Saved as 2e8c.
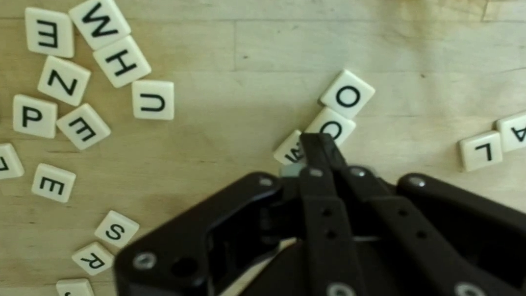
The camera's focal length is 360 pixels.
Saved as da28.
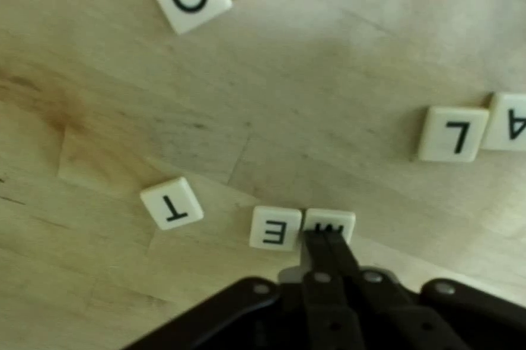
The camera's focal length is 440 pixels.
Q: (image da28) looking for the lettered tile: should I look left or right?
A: right
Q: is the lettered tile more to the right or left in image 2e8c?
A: left
